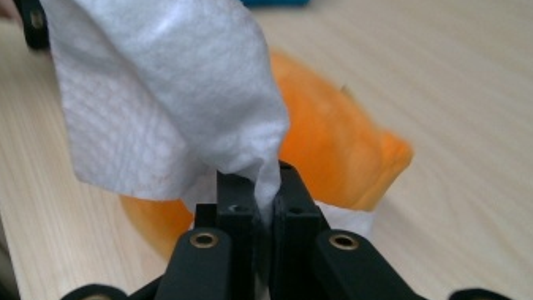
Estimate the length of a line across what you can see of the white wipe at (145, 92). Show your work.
Actual size ≈ 5.9 cm
Opposite edges: (60, 92), (279, 92)
Size in the image = 279 - 60 = 219 px
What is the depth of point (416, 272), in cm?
18.7
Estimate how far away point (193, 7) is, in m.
0.075
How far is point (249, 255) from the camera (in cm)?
7.5
